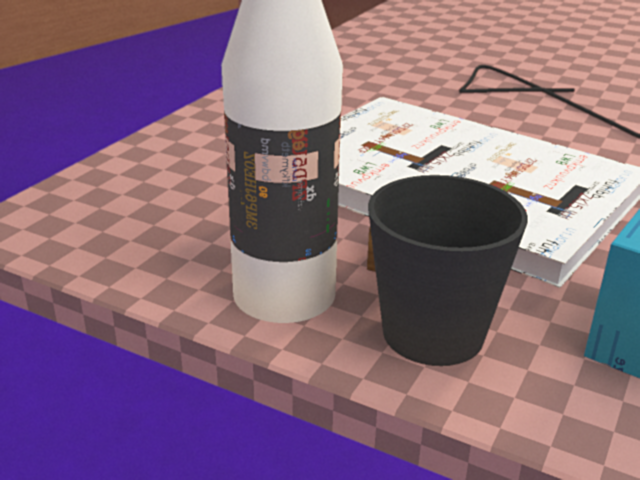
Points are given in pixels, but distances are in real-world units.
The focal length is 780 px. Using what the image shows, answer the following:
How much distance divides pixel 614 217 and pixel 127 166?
0.359 m

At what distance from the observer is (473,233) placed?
1.389ft

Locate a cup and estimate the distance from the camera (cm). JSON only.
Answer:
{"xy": [438, 281], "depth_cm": 36.7}

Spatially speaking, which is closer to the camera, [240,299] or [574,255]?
[240,299]

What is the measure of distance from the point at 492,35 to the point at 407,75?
0.187 metres

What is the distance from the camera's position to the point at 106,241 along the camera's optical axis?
0.506 meters

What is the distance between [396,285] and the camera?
0.383m

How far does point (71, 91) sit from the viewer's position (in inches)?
130.40

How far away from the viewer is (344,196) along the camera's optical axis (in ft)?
1.796

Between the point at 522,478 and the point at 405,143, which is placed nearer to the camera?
the point at 522,478

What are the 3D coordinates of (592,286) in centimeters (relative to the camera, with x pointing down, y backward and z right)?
(2.8, -47.0, 16.4)

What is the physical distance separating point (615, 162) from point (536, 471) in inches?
12.11

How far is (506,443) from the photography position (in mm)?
358

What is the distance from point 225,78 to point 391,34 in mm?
579

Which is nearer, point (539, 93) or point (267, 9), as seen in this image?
point (267, 9)

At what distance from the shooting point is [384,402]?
380 millimetres

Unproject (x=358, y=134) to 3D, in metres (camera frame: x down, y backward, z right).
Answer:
(-0.083, -0.617, 0.030)

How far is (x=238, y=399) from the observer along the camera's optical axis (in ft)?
5.584
